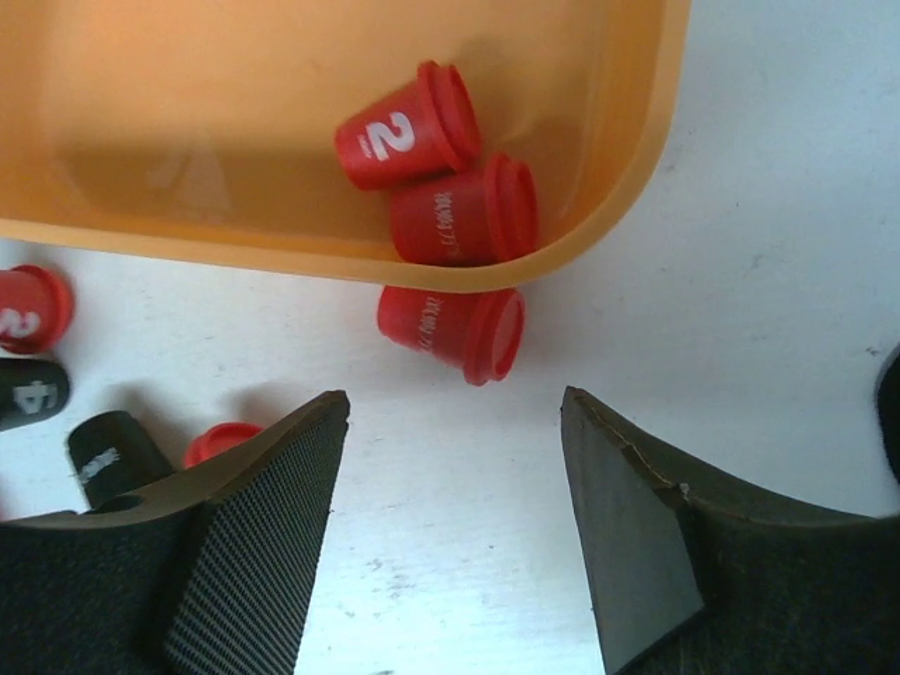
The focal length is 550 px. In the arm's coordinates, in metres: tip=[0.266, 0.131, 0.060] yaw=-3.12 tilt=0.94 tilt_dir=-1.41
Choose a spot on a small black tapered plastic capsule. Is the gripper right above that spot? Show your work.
Small black tapered plastic capsule: at (35, 386)
Spot straight below the gripper: (467, 396)
Error right in the picture ≈ -0.163 m
Error up in the picture ≈ 0.005 m
Picture right, in the arm's axes = (cos(yaw), sin(yaw)) = (cos(-3.12), sin(-3.12)) = (-1.000, -0.022)
Picture up, in the arm's axes = (-sin(yaw), cos(yaw)) = (0.022, -1.000)
Move = error right × picture right + error up × picture up = -0.163 × (-1.000, -0.022) + 0.005 × (0.022, -1.000) = (0.163, -0.001) m
New position = tip + move = (0.266, 0.131) + (0.163, -0.001) = (0.429, 0.130) m
Length of the move = √(0.163² + (-0.001)²) = 0.163 m
Lined up (within 0.02 m)? 0.163 ≥ 0.02, so no
